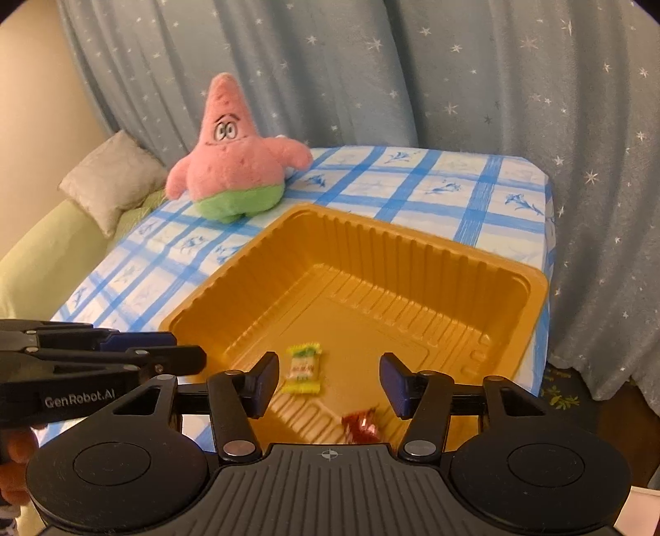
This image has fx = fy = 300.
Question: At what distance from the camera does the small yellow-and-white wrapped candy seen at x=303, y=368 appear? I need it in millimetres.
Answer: 255 mm

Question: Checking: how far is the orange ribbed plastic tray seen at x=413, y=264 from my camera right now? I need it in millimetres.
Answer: 261 mm

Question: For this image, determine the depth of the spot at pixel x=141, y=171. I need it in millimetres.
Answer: 1140 mm

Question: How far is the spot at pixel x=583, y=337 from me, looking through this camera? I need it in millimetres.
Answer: 688 mm

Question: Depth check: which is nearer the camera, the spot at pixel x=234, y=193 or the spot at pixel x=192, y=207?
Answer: The spot at pixel x=234, y=193

